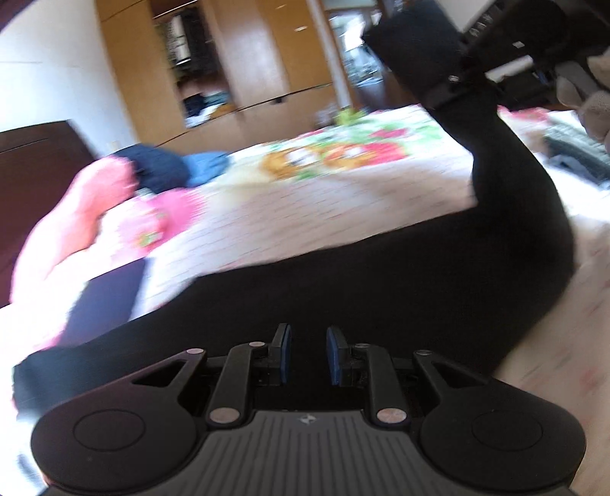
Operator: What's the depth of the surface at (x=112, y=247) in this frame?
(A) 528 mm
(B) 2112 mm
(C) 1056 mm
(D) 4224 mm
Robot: (A) 528 mm
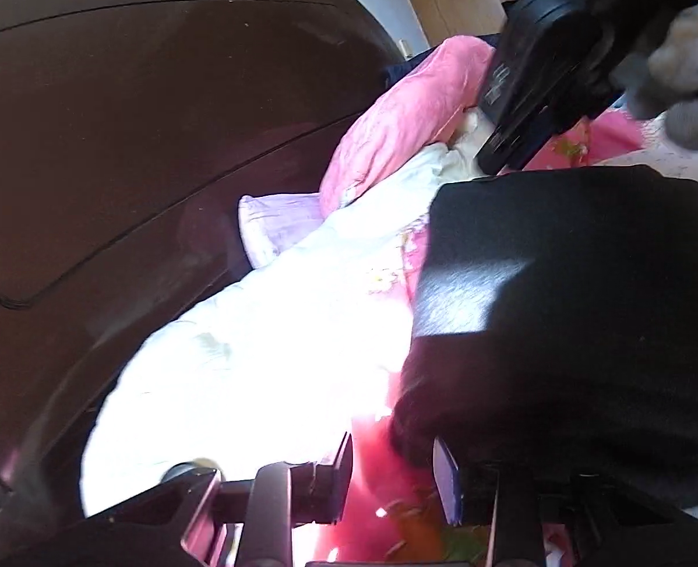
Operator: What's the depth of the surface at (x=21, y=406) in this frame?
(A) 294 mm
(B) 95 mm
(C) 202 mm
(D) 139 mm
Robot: (A) 294 mm
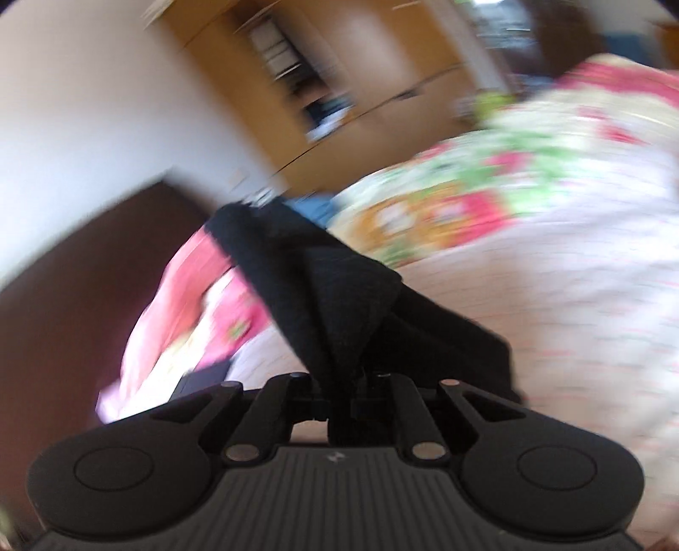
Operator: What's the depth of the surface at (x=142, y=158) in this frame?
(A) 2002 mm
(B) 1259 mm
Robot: (B) 1259 mm
